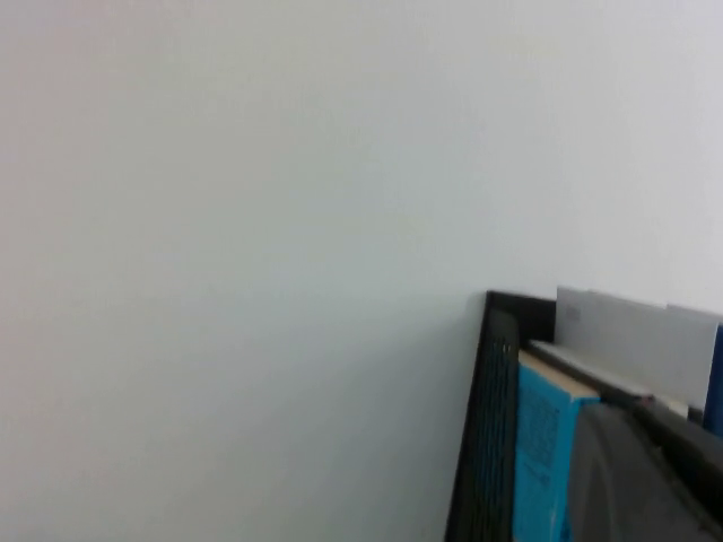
Q: What's the distance from my viewpoint to the blue-spined volume at (548, 453)? Measure in cm. Reply in plain English.
A: Depth: 45.1 cm.
Q: What's the distance from my viewpoint to the spot at pixel (144, 198)? Measure in cm. Reply in plain English.
A: It's about 59.1 cm away.
Q: What is the depth value of the book holder at (488, 429)? Measure in cm. Reply in plain English.
A: It's roughly 57.1 cm from the lens.
